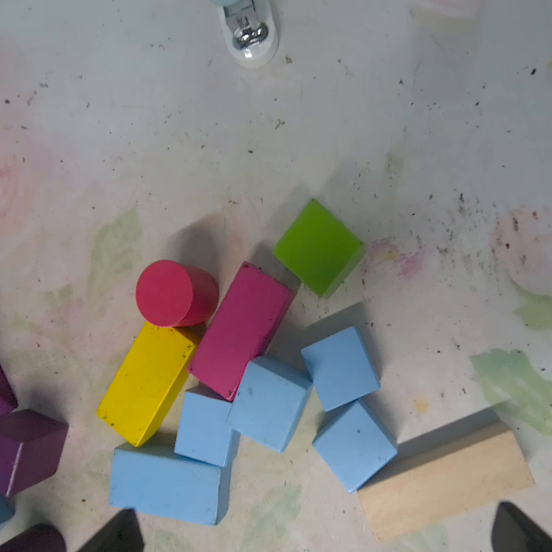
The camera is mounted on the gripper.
1. In standard pixel coordinates, does the yellow block at (147, 384) have a smaller x-coordinate than the blue block at (354, 443)?
Yes
2. Suppose a robot labels objects in order along a horizontal pass, and the yellow block at (147, 384) gets a later label than the blue block at (354, 443). Did it start at the left or right?
Right
